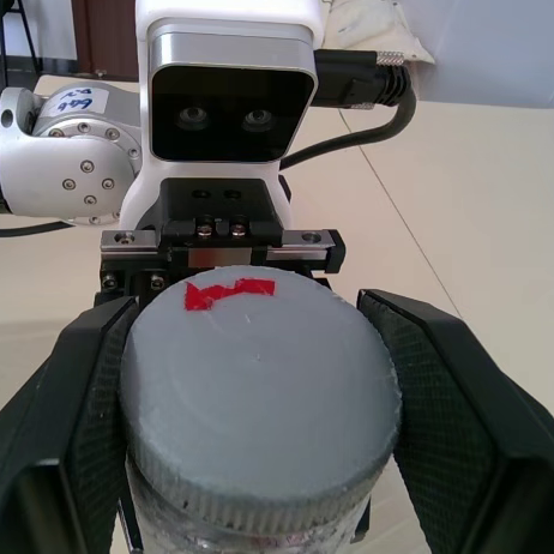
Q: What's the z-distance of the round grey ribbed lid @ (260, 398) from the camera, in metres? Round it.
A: 0.07m
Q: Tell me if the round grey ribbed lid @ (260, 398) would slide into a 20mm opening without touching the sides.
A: no
